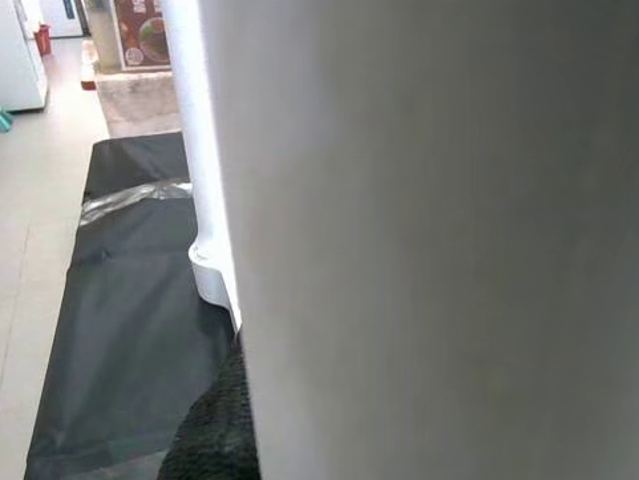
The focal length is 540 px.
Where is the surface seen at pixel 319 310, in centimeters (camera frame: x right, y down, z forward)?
(0.0, 0.7, 5.4)

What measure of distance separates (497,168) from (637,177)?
0.012 metres

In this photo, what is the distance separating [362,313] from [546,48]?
2.9 cm

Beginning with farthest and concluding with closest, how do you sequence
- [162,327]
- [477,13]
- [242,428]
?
[162,327], [242,428], [477,13]

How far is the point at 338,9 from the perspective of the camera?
0.044 m

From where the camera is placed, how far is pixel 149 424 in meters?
0.291

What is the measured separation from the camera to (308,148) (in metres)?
0.049

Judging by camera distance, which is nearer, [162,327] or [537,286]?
[537,286]

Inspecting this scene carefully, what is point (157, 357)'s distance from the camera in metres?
0.340

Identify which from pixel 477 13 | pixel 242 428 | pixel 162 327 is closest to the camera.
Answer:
pixel 477 13

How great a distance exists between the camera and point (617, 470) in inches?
2.17

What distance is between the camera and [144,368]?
1.084 feet

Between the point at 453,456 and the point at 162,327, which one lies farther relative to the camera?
the point at 162,327

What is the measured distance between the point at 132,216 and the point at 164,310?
0.161m

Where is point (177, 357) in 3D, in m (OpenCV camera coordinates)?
(-0.087, 0.073, 0.339)

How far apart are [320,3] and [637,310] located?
3.9 cm

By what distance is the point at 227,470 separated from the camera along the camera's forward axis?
69 millimetres

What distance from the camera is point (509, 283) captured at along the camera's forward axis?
0.048 m

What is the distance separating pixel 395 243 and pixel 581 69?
0.069 feet

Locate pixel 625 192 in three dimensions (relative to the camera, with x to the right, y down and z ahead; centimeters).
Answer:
(2.6, -0.4, 4.4)

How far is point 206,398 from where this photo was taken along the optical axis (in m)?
0.076

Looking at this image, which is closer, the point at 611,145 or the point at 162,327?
the point at 611,145

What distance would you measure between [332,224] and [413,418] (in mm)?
23
